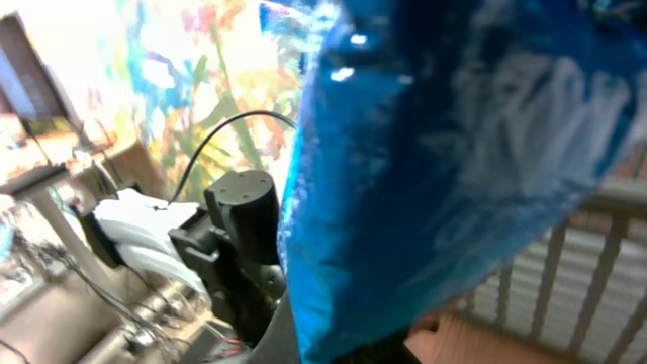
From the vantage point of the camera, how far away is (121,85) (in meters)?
1.275

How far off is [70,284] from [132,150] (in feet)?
4.141

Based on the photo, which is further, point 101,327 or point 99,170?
point 101,327

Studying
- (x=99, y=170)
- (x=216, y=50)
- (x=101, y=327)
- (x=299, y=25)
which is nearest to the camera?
(x=299, y=25)

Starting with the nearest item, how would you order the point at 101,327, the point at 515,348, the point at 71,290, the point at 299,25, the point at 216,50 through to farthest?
the point at 515,348 < the point at 299,25 < the point at 216,50 < the point at 101,327 < the point at 71,290

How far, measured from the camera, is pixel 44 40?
130.9 centimetres

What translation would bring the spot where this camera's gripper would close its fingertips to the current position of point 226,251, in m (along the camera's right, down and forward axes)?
(-0.103, 0.043, 0.265)

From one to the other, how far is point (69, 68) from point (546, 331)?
1.776m

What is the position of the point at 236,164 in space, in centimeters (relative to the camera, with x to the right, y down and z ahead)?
(-31.8, -6.1, 123.4)

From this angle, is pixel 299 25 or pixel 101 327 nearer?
pixel 299 25

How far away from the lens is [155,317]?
158.9cm

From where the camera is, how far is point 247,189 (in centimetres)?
31.3

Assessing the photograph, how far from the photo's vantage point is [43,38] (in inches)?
51.49

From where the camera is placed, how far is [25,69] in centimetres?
123.0

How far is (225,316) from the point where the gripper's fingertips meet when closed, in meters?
0.347

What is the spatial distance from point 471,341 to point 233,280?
32.0cm

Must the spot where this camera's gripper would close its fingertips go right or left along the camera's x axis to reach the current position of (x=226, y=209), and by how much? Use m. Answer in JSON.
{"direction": "left", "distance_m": 0.085}

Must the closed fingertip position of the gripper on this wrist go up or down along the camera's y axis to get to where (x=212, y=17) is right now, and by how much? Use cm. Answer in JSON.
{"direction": "up", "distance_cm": 50.1}

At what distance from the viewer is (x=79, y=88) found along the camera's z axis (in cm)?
141.3

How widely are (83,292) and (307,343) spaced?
2438mm

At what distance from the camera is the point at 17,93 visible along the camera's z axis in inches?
51.98

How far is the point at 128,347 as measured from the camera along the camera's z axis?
151.5 cm

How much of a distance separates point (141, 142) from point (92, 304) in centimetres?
108.4

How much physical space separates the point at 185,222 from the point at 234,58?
28.42 inches

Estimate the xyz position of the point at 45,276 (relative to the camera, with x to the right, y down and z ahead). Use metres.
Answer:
(-1.821, 0.637, 2.153)

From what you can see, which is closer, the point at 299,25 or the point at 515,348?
the point at 515,348

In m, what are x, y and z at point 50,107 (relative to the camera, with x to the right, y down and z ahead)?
(-1.099, -0.296, 1.319)
